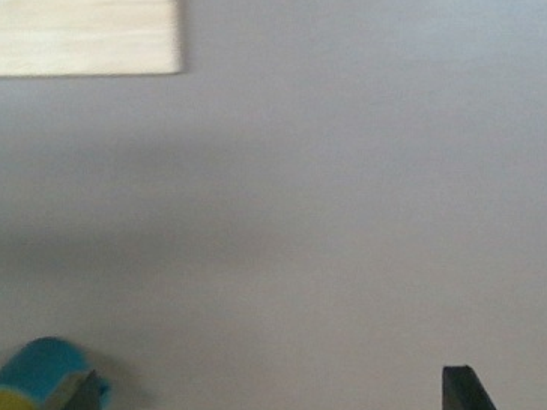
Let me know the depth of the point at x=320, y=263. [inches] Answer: Maybe 22.7 inches.
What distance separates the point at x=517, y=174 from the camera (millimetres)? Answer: The point at x=517, y=174 sits about 536 millimetres away.
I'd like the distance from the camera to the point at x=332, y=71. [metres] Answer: It's 0.527 metres away.
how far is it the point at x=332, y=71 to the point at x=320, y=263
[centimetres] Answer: Around 18.7 centimetres, point to point.
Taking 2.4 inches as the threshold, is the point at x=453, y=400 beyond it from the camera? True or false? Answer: true
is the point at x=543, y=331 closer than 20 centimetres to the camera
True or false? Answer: false
